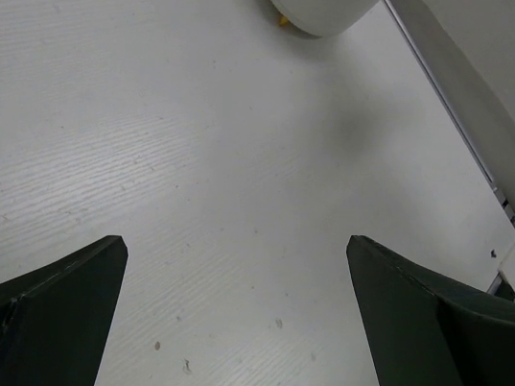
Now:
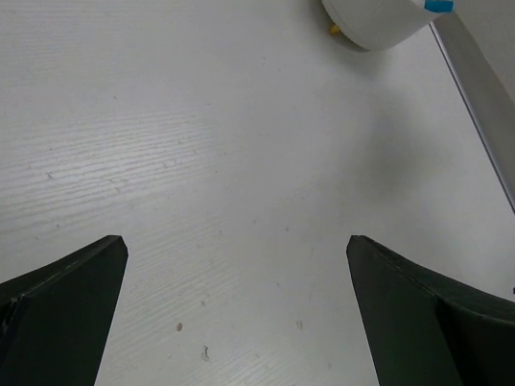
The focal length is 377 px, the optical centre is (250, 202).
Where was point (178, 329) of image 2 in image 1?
[157, 348]
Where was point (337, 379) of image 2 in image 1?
[322, 370]
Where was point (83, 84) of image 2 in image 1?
[28, 119]
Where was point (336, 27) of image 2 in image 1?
[284, 18]
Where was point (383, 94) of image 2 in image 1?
[341, 79]
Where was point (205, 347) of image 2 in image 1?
[186, 360]
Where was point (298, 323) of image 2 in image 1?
[278, 321]
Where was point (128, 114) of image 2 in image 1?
[78, 142]
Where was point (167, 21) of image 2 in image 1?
[107, 39]
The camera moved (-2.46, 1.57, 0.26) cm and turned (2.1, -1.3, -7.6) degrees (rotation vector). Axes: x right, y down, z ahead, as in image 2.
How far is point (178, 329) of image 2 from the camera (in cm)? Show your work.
In image 1: (157, 348)
Lens distortion: small
With the camera's turn undone = (157, 348) rotated by (-2.1, 1.3, 7.6) degrees = (145, 350)
Shift in x = 145 - 178 = -33 px
Pixels from centre = 145 - 250 = -105 px
Depth = (focal length · move right - pixels from centre · move ahead) / shift = (377 · (-2.46) - (-105) · 0.26) / (-33) = (-927.42 - (-27.3)) / (-33) = -900.12 / (-33) = 27.3 cm
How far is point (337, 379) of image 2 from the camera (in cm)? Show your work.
In image 1: (322, 370)
Lens distortion: small
With the camera's turn undone = (322, 370) rotated by (-2.1, 1.3, 7.6) degrees = (308, 396)
Shift in x = 308 - 337 = -29 px
Pixels from centre = 308 - 250 = 58 px
Depth = (focal length · move right - pixels from centre · move ahead) / shift = (377 · (-2.46) - 58 · 0.26) / (-29) = (-927.42 - 15.08) / (-29) = -942.5 / (-29) = 32.5 cm
